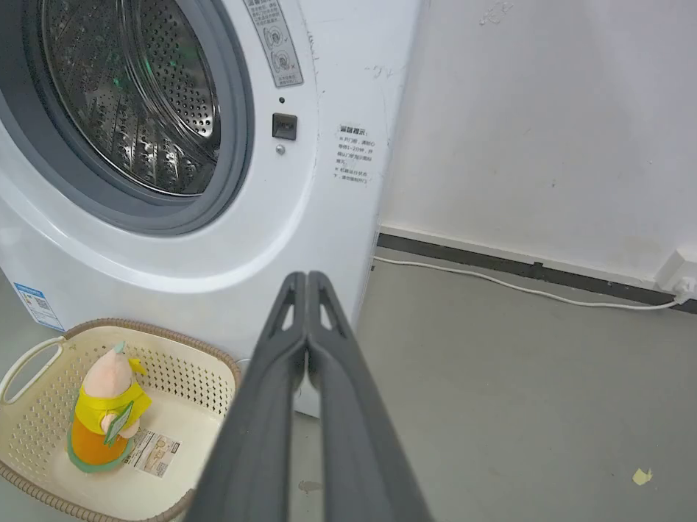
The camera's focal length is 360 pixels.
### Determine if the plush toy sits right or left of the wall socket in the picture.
left

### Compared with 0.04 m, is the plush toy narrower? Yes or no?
No

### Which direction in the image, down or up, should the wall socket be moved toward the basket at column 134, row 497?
down

